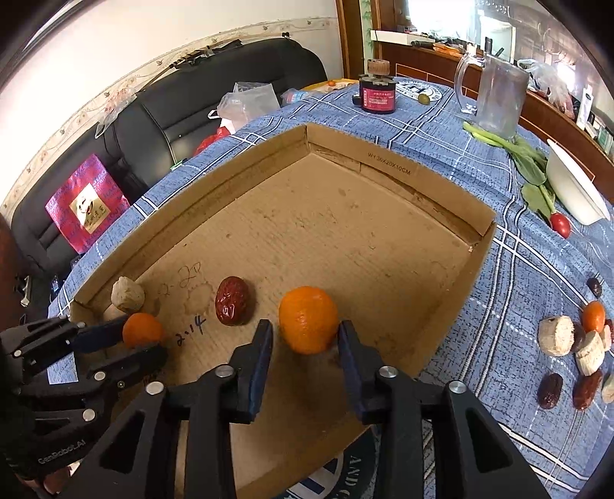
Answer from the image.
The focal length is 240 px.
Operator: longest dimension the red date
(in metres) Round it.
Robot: 0.03
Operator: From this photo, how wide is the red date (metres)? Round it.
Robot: 0.02
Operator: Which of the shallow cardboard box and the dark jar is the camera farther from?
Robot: dark jar
